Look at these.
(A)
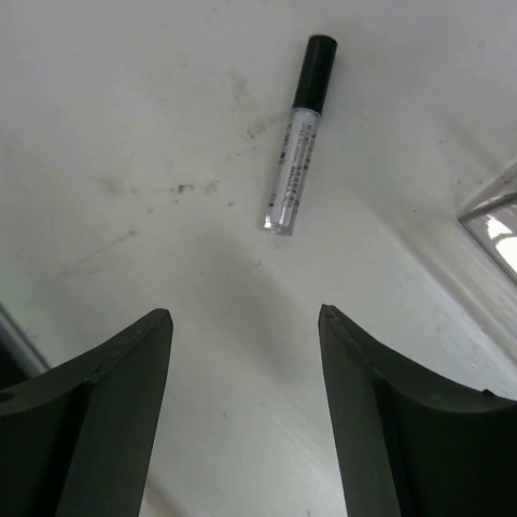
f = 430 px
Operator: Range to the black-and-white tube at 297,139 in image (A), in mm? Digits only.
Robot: 195
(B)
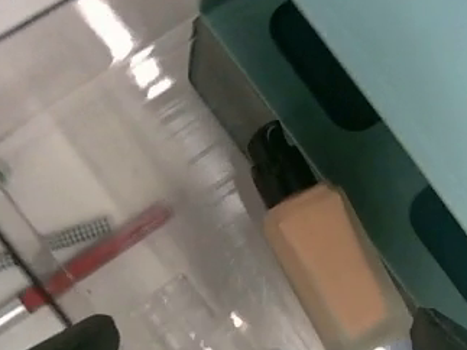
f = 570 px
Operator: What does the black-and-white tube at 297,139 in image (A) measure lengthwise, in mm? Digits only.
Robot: 91
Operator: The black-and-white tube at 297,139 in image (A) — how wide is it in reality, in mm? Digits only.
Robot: 13
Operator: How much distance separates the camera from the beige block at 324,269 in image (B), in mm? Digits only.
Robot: 223
